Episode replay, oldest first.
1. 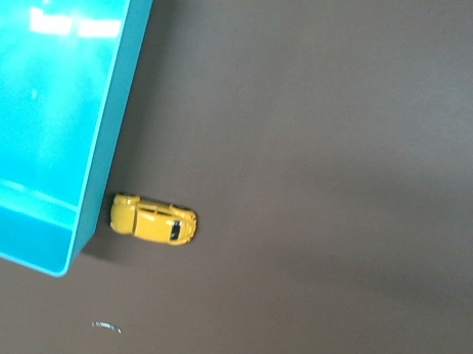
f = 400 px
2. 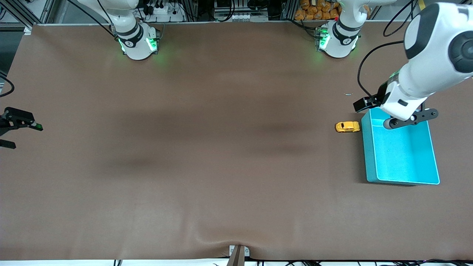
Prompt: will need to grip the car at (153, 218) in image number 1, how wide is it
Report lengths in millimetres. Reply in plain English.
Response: Maybe 48mm.

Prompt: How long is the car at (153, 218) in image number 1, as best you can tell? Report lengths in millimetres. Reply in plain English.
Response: Best guess, 108mm.

